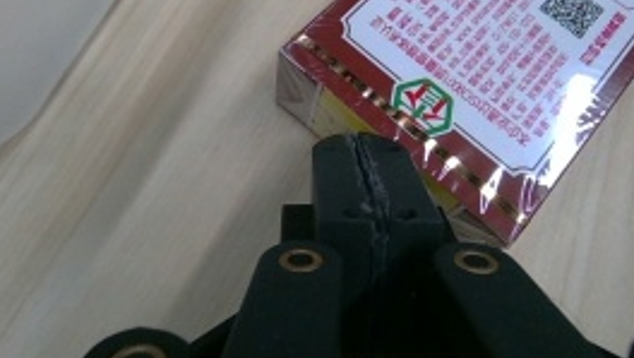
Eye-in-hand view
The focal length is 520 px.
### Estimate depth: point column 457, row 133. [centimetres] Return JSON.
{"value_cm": 10.3}

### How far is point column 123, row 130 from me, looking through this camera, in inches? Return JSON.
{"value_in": 4.8}

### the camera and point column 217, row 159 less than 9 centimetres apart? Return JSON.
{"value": false}

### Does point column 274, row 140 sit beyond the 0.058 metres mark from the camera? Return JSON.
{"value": true}

